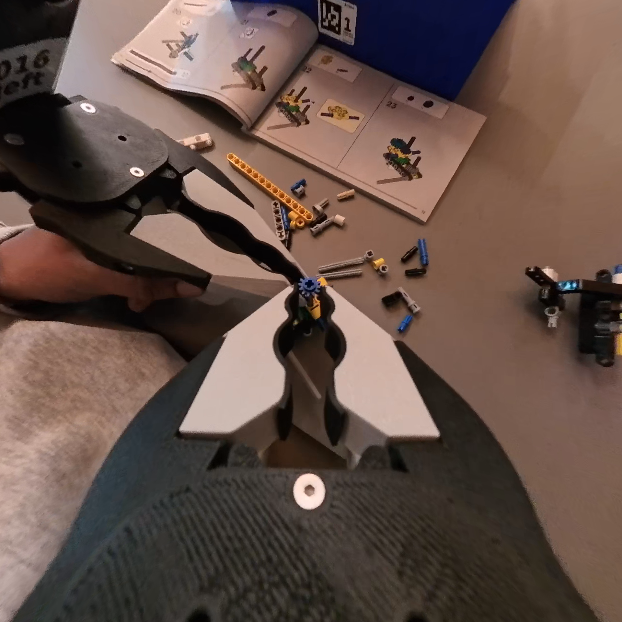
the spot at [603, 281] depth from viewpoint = 0.193 m.
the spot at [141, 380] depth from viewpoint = 0.164 m.
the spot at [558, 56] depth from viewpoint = 0.263 m.
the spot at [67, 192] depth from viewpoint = 0.111 m.
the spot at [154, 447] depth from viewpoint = 0.061 m.
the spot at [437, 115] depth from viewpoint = 0.250 m.
